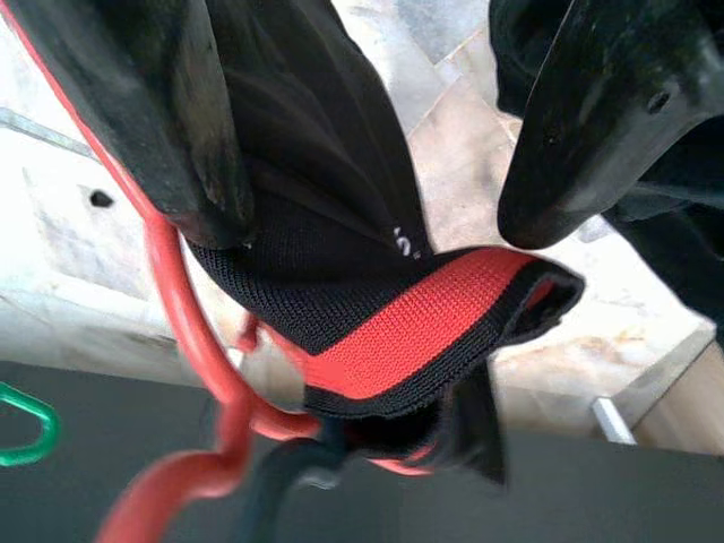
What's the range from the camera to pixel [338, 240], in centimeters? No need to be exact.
about 11 centimeters
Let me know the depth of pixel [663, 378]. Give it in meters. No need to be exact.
about 1.17 meters
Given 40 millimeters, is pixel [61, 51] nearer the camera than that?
no
